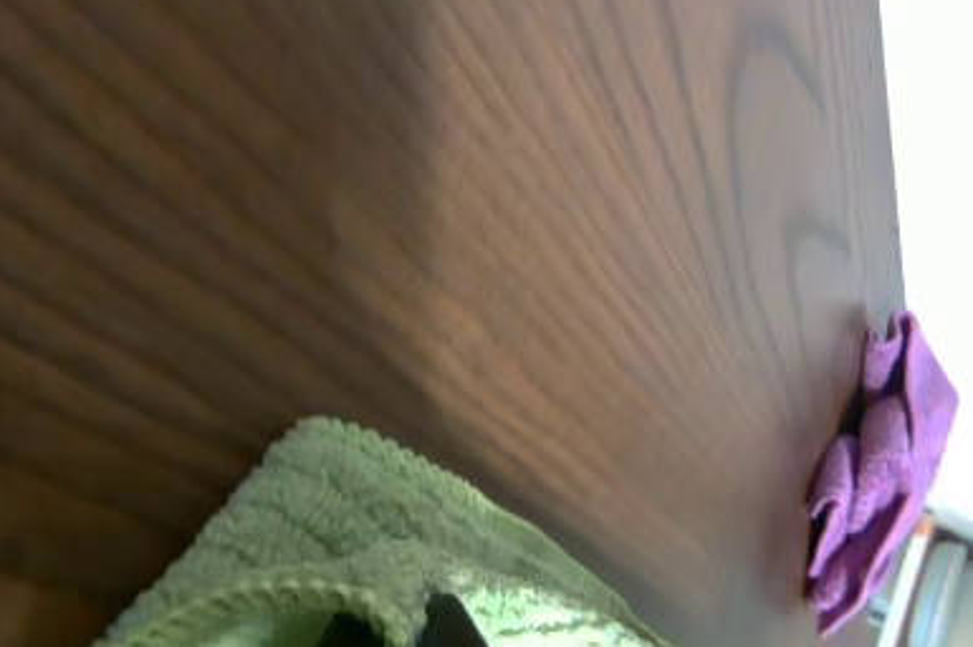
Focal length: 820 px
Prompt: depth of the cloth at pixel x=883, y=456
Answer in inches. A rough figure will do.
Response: Somewhere near 17 in.

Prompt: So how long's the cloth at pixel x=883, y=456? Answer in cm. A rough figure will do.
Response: Probably 19 cm.

